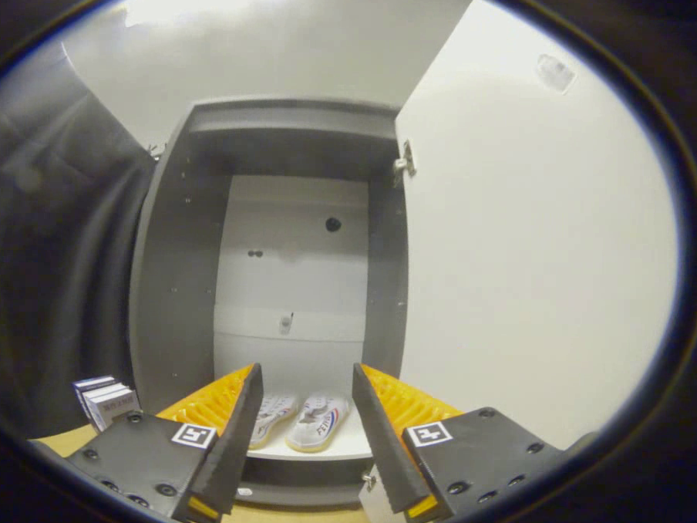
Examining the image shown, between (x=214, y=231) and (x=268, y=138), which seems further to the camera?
(x=214, y=231)

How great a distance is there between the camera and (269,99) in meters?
0.29

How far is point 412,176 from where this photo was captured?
1.060ft

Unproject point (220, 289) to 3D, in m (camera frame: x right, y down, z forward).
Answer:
(-0.273, 0.069, 0.488)

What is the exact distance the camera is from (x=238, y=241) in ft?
1.70

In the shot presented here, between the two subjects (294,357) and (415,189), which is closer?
(415,189)

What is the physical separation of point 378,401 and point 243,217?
0.54 meters

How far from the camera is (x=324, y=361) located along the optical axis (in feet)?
1.63

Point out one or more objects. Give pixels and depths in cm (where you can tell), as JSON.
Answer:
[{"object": "dark cloth wall", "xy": [39, 271]}, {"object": "wooden floor", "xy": [294, 522]}, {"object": "hinge", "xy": [404, 163], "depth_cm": 33.0}, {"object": "shoe cabinet", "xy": [178, 271], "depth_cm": 32.0}]

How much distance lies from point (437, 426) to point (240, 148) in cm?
48.0

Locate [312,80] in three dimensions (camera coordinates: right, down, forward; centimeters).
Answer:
(-15.9, -120.1, 108.7)

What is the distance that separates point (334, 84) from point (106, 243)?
1429 mm

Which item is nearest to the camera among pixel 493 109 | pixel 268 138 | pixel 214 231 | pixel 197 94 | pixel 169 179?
pixel 493 109

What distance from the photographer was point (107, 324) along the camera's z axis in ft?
1.73

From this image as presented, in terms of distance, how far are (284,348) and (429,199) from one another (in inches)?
16.69

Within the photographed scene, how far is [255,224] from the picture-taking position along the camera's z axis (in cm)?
53.5

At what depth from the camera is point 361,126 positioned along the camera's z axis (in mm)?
339

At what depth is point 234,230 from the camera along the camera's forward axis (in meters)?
0.52
